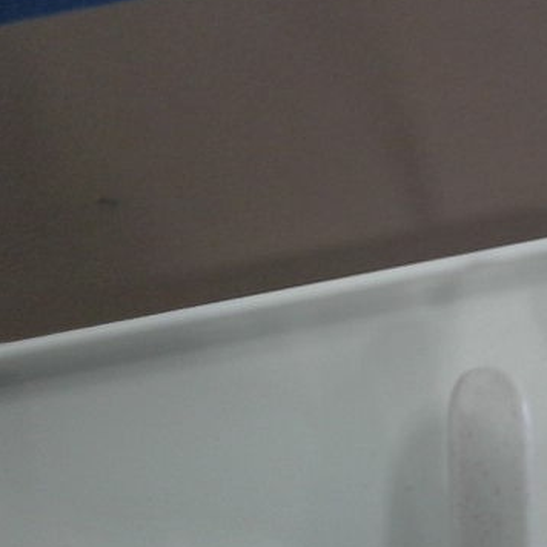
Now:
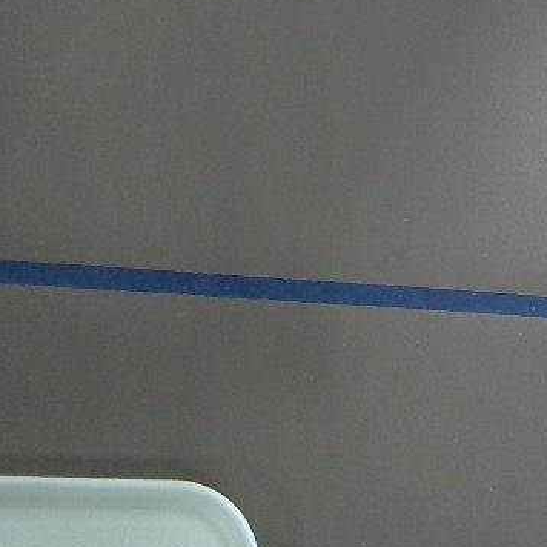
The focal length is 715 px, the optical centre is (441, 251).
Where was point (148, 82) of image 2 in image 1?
out of view
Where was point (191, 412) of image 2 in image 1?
[391, 200]
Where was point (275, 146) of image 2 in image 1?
out of view
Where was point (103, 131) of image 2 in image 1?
out of view
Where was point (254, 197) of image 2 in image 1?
out of view
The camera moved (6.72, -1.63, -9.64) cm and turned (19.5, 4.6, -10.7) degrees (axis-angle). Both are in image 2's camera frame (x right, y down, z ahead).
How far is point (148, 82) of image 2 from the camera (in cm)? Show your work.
Same point in image 1: out of view, so can't triangulate
Depth ~ 32.3 cm
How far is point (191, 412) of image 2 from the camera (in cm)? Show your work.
Same point in image 1: (391, 200)
Lens distortion: small
Corrected for the turn = (391, 200) rotated by (-19.5, -4.6, 10.7) degrees = (317, 433)
Disparity in x = 317 - 191 = 126 px
Pixels from centre = 317 - 441 = -124 px
Depth = (focal length * move right - pixels from centre * move ahead) / disparity = (715 * 6.72 - (-124) * (-9.64)) / 126 = (4804.8 - 1195.36) / 126 = 3609.44 / 126 = 28.6 cm
